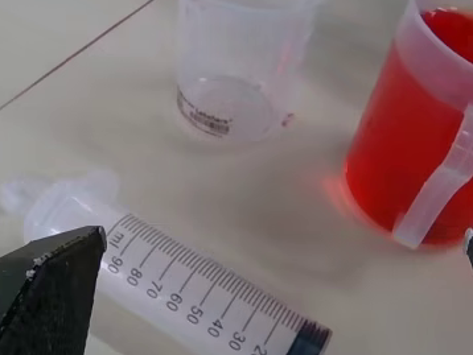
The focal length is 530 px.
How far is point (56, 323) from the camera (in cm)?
7.6
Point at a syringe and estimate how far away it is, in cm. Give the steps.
Pixel: (175, 287)
Edge pixels: (171, 335), (220, 265)
Size in pixels = √((220 - 171)² + (335 - 265)²) = 85 px
Physical size ≈ 3.4 cm
Distance from the camera = focal length × physical size / size in pixels = 530 × 3.4 / 85 = 21.2 cm
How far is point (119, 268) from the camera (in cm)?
21.3
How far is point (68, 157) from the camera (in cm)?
27.4
